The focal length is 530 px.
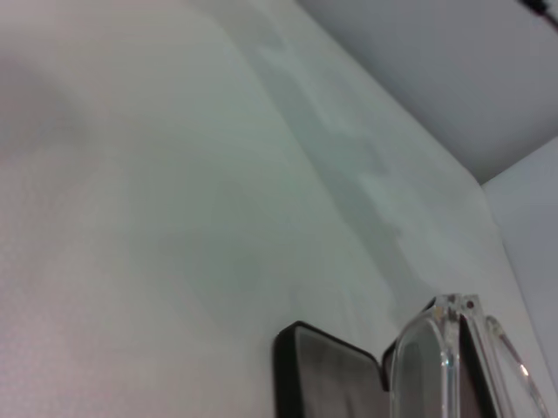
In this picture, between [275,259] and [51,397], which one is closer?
[51,397]

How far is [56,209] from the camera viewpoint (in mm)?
211

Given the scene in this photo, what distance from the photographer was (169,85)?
31.8cm

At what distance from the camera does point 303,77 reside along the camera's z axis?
1.583 ft

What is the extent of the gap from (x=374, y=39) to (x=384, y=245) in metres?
0.32

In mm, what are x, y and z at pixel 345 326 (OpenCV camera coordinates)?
(36, 68, 313)

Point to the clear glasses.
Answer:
(435, 365)

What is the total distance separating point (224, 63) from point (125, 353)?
249mm

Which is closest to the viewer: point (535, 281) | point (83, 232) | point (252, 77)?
point (83, 232)

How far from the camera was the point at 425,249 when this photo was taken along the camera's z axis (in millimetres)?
464

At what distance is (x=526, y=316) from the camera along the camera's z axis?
0.56 m

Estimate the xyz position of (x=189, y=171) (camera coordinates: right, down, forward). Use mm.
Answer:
(-52, -22, 286)

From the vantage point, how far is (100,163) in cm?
24.2

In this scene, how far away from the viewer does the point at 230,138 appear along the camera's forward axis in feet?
1.10

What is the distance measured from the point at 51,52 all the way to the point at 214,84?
119 mm

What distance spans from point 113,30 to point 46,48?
0.195ft

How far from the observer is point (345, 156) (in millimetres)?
452

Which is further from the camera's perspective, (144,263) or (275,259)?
(275,259)
